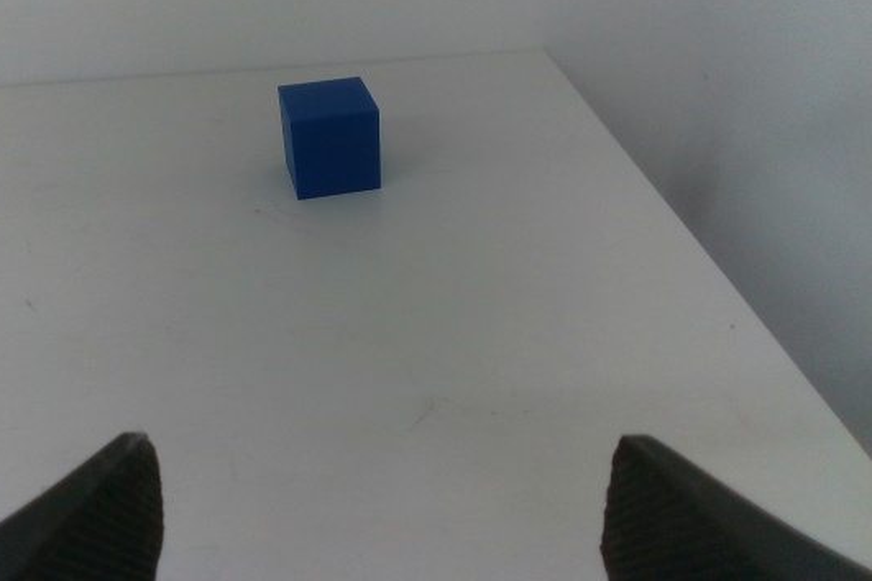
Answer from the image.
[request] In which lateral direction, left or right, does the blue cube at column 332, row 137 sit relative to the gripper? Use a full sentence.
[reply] For alignment with the blue cube at column 332, row 137, the direction of travel is left.
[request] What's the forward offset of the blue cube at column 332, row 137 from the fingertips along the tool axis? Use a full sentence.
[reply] Ignoring sideways offset, the blue cube at column 332, row 137 is ahead of the fingertips along the tool axis by 0.33 meters.
